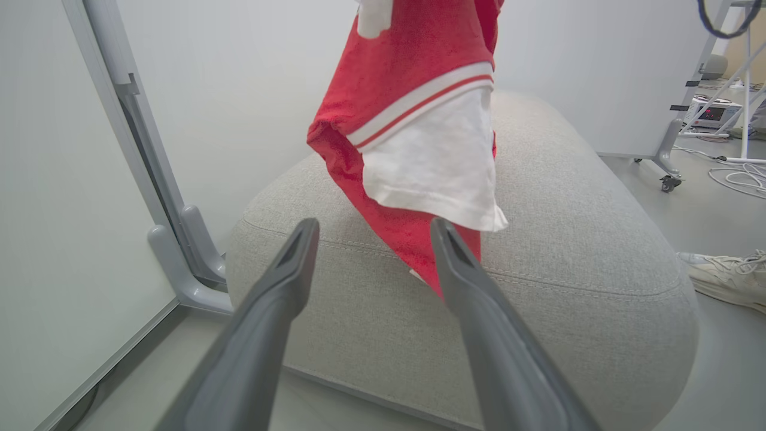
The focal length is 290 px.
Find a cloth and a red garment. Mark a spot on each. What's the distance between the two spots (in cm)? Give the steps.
Cloth: at (416, 69), depth ≈ 19.5 cm
Red garment: at (440, 38), depth ≈ 18.7 cm
Offset across the image ≈ 2.3 cm
Depth offset = 19.5 − 18.7 = 0.8 cm
Straight-line distance = √(offset across the image² + depth offset²) = √(2.3² + 0.8²) = 2.4 cm
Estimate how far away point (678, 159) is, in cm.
140.6
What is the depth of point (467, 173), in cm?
21.4
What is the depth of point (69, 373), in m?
0.42
